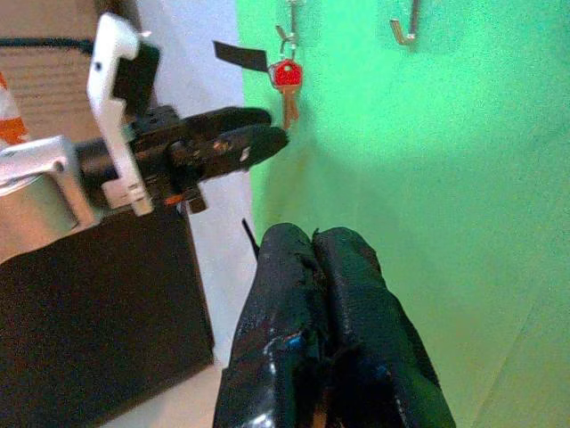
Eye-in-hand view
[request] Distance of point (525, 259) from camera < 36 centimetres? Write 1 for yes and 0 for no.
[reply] 1
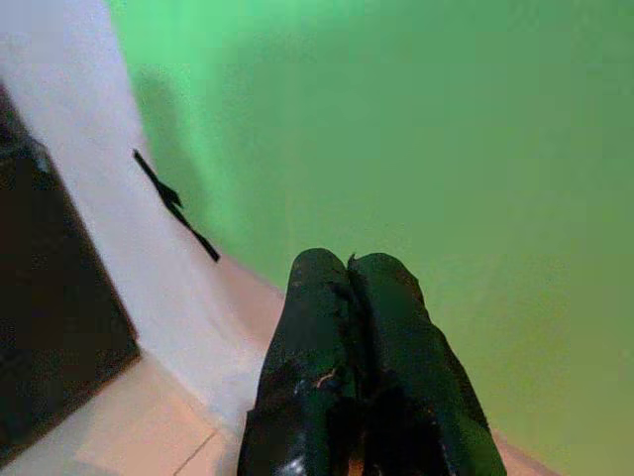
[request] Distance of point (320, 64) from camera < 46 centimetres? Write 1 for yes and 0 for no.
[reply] 1
